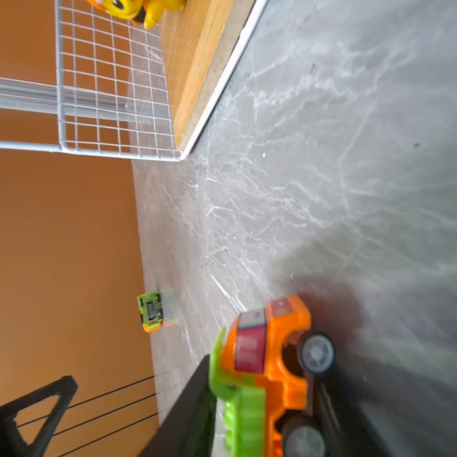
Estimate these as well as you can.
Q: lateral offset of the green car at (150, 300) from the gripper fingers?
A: 16.4 cm left.
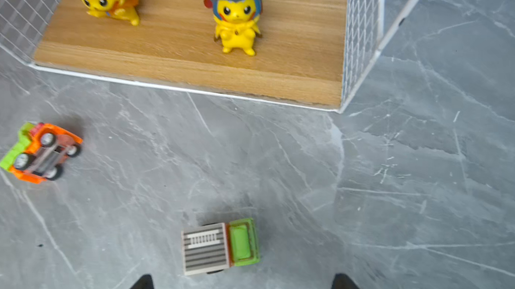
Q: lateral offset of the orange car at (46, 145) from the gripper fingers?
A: 15.0 cm left.
